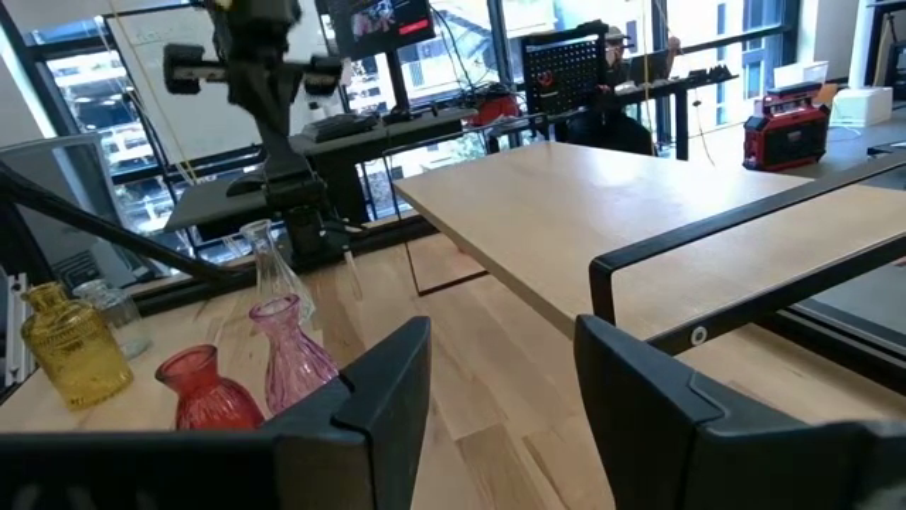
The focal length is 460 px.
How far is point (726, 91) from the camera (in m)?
3.46
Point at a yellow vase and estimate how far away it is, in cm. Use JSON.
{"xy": [67, 335], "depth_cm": 45.5}
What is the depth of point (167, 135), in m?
3.01
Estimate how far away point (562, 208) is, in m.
0.31
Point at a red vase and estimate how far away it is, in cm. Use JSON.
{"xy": [215, 408], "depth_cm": 29.5}
